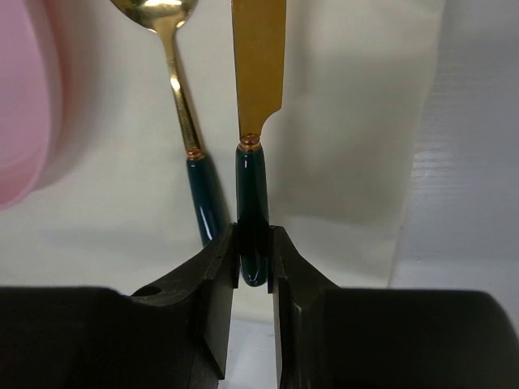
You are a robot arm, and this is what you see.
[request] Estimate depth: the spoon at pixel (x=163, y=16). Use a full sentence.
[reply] The camera sees the spoon at pixel (x=163, y=16) at a depth of 12.4 cm.
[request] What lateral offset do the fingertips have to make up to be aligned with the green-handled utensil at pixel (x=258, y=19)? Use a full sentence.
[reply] The left/right displacement of the green-handled utensil at pixel (x=258, y=19) relative to the tool tip is 0.3 cm to the right.
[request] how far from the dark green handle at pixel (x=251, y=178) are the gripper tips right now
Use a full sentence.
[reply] The dark green handle at pixel (x=251, y=178) lies roughly 3.3 cm from the fingertips.
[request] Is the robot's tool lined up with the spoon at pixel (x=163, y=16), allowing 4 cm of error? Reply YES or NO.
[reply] NO.
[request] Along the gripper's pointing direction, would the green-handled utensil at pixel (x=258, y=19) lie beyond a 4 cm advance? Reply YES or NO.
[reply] NO.
